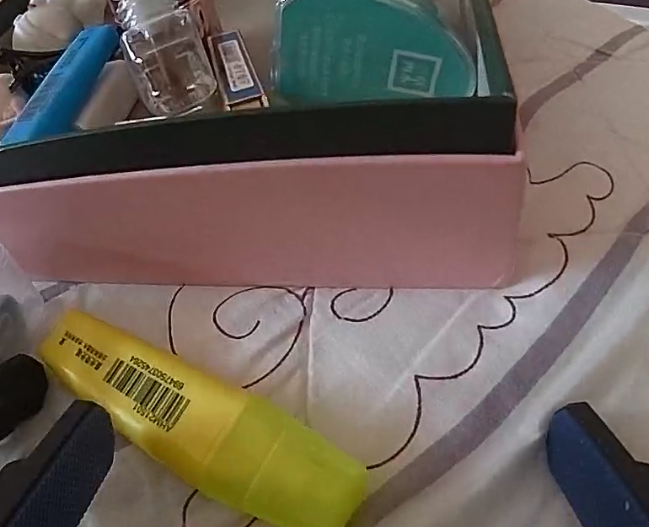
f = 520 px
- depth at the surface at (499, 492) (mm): 98
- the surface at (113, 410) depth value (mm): 117
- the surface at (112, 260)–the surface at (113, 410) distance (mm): 49
